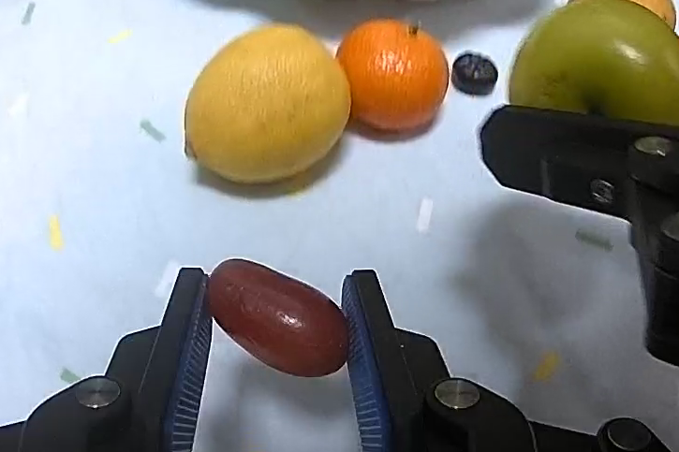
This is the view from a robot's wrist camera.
Question: A robot ignoring depth compares the image sizes of the green apple at (597, 55) and the lemon at (270, 106). Would it overestimate or underestimate the true size of the green apple at (597, 55) relative to the lemon at (270, 106)?
1: underestimate
2: overestimate
Answer: 2

Question: If this were one lens of a stereo pair, which would show the larger disparity between left and right images: the dark blueberry at (472, 72) or the green apple at (597, 55)?
1: the green apple
2: the dark blueberry
Answer: 1

Question: Which side of the lemon at (270, 106), right or left in the camera view, faces away from the dark blueberry at (472, 72)?
1: right
2: left
Answer: 2

Question: Wedging a spacer between the dark blueberry at (472, 72) and the lemon at (270, 106), should it be placed just left or right of the dark blueberry at (472, 72) in the image?
1: left
2: right
Answer: 1

